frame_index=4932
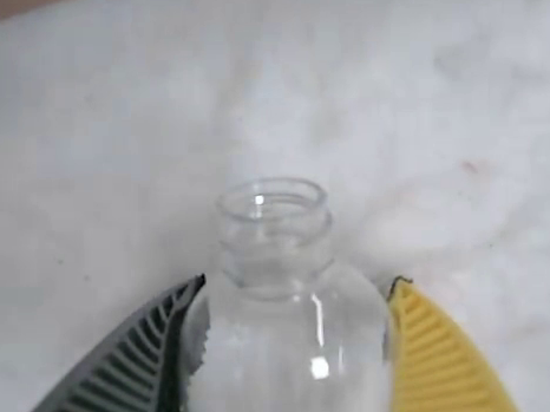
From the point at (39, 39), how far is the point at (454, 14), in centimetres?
~9.7 cm
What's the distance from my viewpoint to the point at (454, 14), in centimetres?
~12.3 cm
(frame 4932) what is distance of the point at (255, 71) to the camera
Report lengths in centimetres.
~12.7 cm
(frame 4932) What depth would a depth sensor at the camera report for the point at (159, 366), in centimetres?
~12.4 cm
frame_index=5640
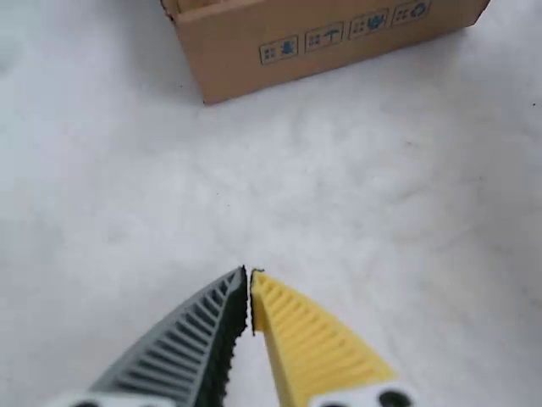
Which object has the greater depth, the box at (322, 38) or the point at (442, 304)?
The box at (322, 38)
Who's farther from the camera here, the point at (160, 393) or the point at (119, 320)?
The point at (119, 320)
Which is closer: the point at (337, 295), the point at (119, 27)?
The point at (337, 295)
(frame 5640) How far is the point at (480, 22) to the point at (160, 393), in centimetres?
~24.1 cm
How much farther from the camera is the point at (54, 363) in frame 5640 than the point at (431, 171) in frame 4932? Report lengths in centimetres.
3.8 cm
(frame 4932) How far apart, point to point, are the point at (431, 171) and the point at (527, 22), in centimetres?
~3.9 cm
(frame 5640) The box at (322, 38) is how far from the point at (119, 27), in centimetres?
~14.9 cm
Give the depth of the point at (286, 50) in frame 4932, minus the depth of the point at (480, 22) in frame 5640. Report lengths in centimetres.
-9.0 cm
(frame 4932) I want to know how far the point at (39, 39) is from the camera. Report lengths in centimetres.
~12.8 cm
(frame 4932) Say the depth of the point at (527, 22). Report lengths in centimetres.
~12.3 cm
